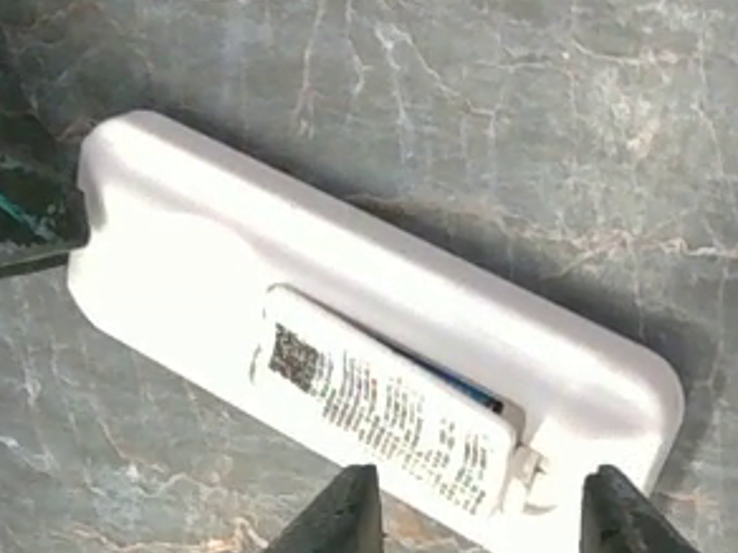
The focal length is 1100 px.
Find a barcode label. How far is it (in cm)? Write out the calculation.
Pixel: (329, 372)
Edges: (266, 331), (506, 470)
Size in the image = √((506 - 266)² + (470 - 331)²) = 277 px
Real size ≈ 5.2 cm
Depth = focal length × real size / size in the image = 1100 × 5.2 / 277 = 20.6 cm
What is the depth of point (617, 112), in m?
0.186
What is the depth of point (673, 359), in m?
0.197
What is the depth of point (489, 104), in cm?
19.6
